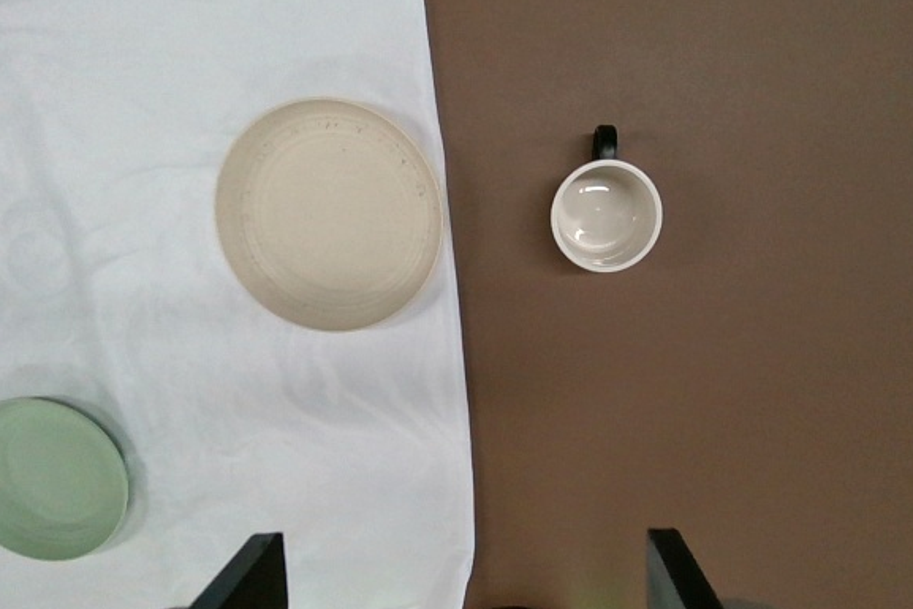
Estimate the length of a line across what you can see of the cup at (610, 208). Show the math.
Physical size ≈ 10.5 cm
Endpoints: (577, 262), (637, 167)
Size in pixels = √((637 − 577)² + (262 − 167)²) = 112 px
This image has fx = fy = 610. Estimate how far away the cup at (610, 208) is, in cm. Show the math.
Depth = focal length × physical size / size in pixels = 610 × 10.5 / 112 = 57.2 cm
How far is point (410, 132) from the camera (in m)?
0.590
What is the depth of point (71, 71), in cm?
59.4
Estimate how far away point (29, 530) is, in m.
0.697
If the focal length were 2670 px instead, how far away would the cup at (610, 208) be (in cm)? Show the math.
Depth = focal length × physical size / size in pixels = 2670 × 10.5 / 112 = 250.3 cm
